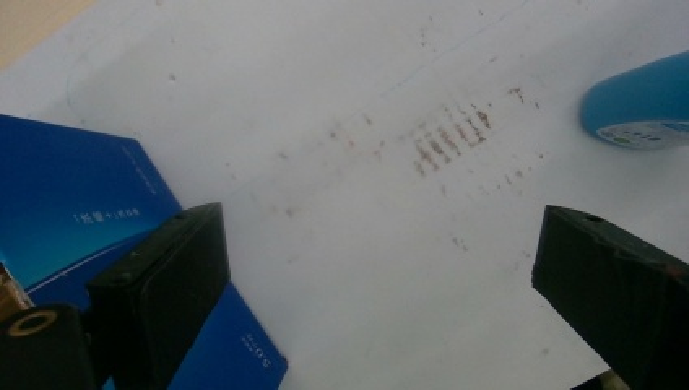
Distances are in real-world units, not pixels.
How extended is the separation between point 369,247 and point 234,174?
5.26 inches

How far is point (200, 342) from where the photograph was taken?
234mm

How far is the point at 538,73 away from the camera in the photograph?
28.5cm

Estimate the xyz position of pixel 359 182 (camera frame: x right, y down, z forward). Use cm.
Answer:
(1.3, -1.1, 30.1)

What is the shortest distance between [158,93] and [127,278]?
0.30 m

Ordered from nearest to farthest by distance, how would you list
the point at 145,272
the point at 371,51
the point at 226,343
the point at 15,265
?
the point at 145,272
the point at 15,265
the point at 226,343
the point at 371,51

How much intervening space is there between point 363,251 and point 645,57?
27.5 cm

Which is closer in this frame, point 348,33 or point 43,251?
point 43,251

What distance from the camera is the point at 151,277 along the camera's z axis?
64 mm

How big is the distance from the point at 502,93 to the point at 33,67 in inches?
16.23

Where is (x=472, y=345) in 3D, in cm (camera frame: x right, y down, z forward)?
(11.0, 13.0, 30.5)

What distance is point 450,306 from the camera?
30.4 centimetres

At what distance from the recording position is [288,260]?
1.017ft

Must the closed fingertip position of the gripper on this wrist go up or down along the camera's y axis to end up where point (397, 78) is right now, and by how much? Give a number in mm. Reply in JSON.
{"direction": "up", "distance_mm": 105}

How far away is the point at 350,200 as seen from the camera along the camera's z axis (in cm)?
30.3

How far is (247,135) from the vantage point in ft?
1.00

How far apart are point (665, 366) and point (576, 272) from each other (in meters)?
0.02

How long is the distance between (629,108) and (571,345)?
0.653ft

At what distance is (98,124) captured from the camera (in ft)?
1.03

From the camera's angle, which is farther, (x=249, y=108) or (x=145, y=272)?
(x=249, y=108)

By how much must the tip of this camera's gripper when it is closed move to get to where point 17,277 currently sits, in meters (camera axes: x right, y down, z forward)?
(-0.154, 0.028, 0.040)

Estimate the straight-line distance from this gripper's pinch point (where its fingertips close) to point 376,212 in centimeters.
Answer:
18.9

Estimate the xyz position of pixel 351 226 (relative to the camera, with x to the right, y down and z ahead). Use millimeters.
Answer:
(6, 27, 304)

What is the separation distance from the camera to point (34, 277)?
16.1 cm

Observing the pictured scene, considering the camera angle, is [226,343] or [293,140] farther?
[293,140]

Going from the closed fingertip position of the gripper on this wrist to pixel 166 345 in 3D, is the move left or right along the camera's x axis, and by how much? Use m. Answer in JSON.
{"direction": "left", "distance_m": 0.044}

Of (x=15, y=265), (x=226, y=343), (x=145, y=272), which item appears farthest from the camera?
(x=226, y=343)
